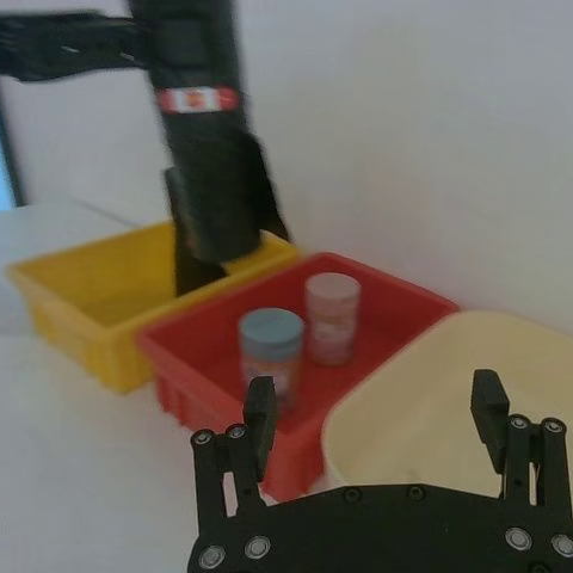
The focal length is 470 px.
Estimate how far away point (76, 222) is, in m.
0.714
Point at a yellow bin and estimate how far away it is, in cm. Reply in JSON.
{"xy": [92, 293], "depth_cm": 51.8}
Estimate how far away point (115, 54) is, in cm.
20.7
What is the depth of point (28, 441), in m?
0.364
